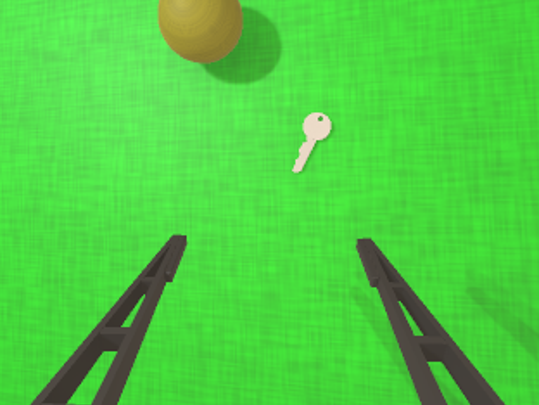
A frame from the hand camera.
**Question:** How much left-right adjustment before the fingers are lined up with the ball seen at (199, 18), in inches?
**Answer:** Left by 1.9 inches

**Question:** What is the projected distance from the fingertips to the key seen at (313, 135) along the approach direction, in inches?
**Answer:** Roughly 4.8 inches

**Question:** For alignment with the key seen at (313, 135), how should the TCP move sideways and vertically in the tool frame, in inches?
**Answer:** Right by 1.2 inches, up by 0.3 inches

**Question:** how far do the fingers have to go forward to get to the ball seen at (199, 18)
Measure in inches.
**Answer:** Roughly 4.4 inches

